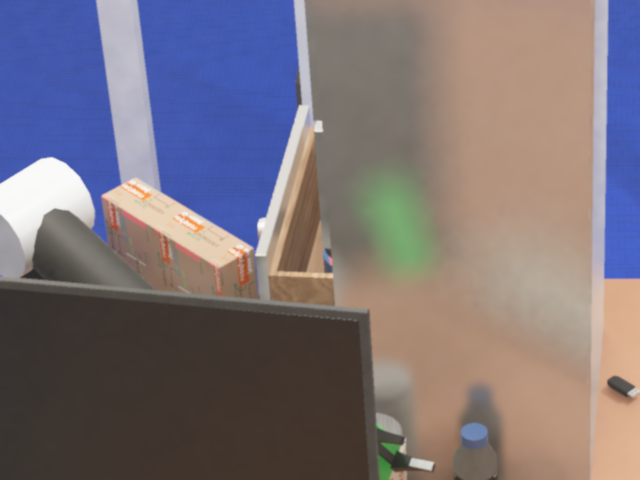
Prompt: How much distance separates the camera from the plug seen at column 623, row 386?
Response: 9.0 feet

Prompt: Give me the direct distance from the plug seen at column 623, row 386 to the bottle seen at column 475, row 455.
Response: 1.0 feet

Prompt: how far away is the surface at column 564, row 410 from the surface at column 352, row 22
Response: 1.8 feet

Prompt: Along the viewing direction, how far away is the surface at column 306, row 300?
Response: 8.2 feet

